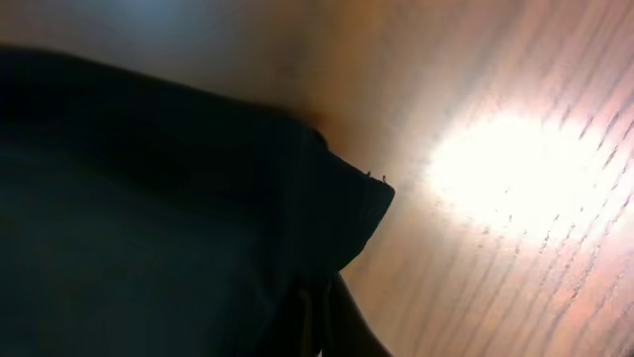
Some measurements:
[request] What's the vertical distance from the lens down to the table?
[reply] 102 millimeters.
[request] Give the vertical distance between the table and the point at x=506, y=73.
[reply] 0 millimeters.
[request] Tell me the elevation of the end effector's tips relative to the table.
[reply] 31 millimeters.
